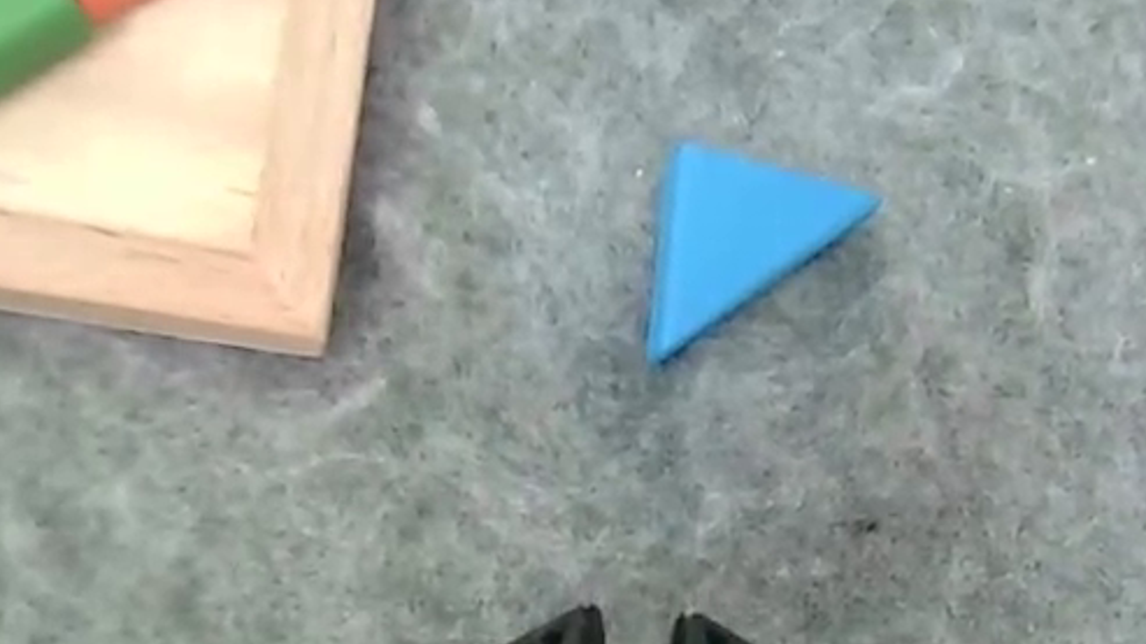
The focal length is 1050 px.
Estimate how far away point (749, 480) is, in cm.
16.8
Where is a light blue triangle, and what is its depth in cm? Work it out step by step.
Position in the image: (735, 235)
Endpoints: (673, 151), (767, 286)
Size in the image = √((767 − 673)² + (286 − 151)²) = 165 px
True size ≈ 2.6 cm
Depth = focal length × true size / size in the image = 1050 × 2.6 / 165 = 16.5 cm
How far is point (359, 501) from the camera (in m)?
0.150
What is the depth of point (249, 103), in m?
0.151
